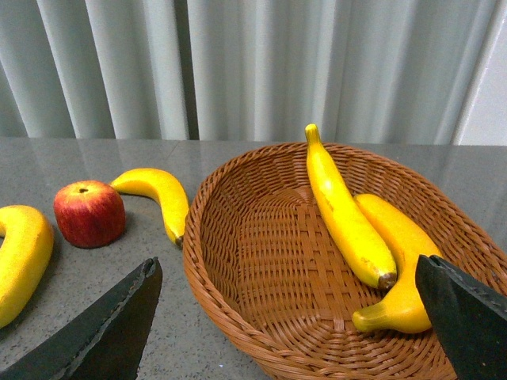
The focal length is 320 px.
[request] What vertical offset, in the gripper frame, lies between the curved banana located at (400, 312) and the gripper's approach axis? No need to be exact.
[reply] Down by 12 cm
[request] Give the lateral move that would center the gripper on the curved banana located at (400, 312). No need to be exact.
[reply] Right by 10 cm
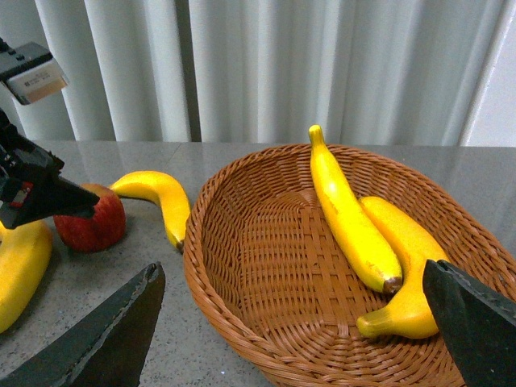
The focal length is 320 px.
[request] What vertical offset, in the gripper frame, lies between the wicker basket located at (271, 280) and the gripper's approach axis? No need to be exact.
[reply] Down by 15 cm
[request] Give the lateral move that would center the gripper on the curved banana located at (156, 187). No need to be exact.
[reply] Left by 14 cm
